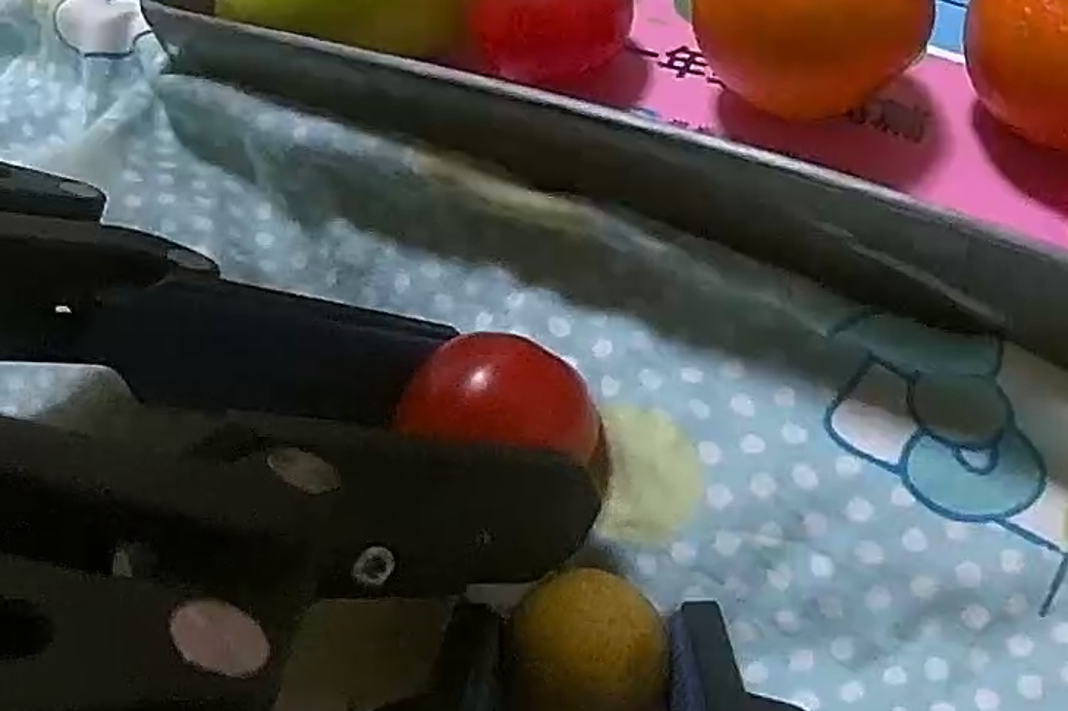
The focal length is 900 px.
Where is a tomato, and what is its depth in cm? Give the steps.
Position in the image: (498, 390)
Edges: (412, 376), (595, 408)
Apparent size = sqrt((595 - 412)**2 + (408 - 376)**2) = 186 px
Real size ~ 2.6 cm
Distance = focal length * real size / apparent size = 900 * 2.6 / 186 = 12.6 cm
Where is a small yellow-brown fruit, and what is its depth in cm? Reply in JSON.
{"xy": [586, 657], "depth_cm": 10.8}
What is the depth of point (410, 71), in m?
0.126
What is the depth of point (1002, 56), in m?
0.125
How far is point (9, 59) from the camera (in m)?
0.188
